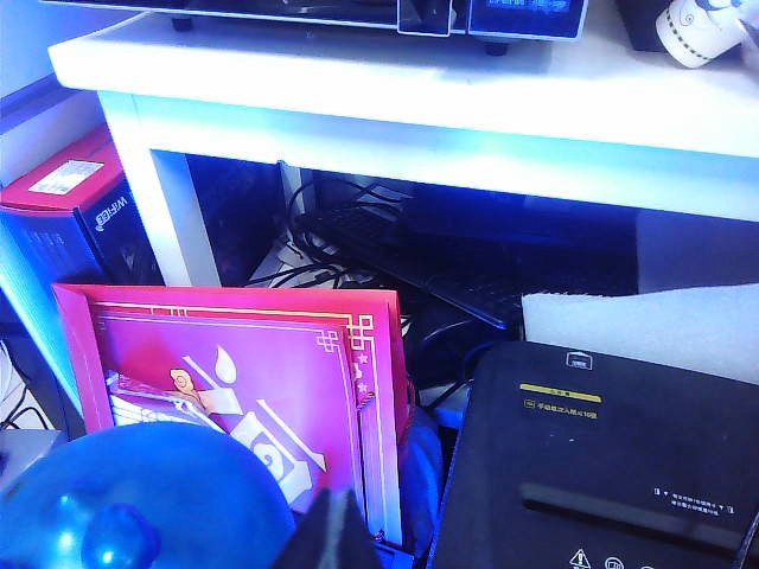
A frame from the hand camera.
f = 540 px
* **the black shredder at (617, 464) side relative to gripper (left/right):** right
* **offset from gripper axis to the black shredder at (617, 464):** 7.4 inches right; 10.4 inches down
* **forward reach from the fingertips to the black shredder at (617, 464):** 9.2 inches
